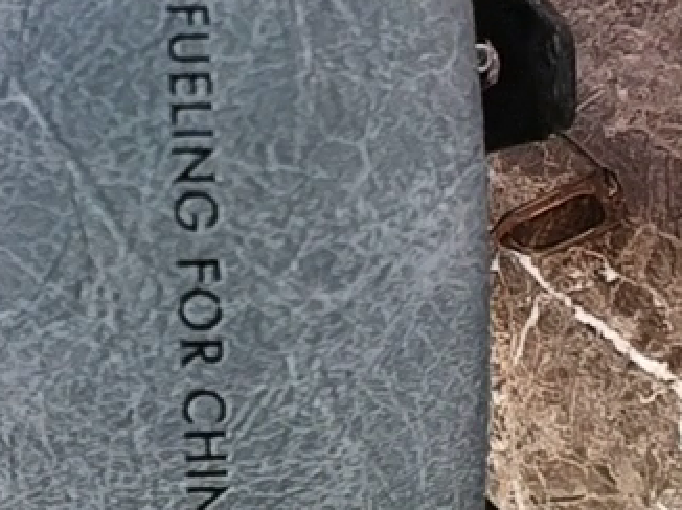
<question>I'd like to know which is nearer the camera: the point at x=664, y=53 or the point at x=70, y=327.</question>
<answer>I'd say the point at x=70, y=327.</answer>
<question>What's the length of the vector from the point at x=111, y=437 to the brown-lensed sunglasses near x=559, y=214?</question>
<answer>Just about 31.8 centimetres.</answer>
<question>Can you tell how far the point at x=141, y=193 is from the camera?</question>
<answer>It's roughly 7.0 centimetres from the lens.</answer>
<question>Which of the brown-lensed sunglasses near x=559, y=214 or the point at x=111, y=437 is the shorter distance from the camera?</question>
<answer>The point at x=111, y=437.</answer>
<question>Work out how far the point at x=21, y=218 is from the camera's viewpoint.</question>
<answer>The camera is 6.7 centimetres from the point at x=21, y=218.</answer>
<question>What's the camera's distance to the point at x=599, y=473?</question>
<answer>Roughly 29.7 centimetres.</answer>
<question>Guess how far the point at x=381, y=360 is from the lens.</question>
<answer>I'd say 7.6 centimetres.</answer>
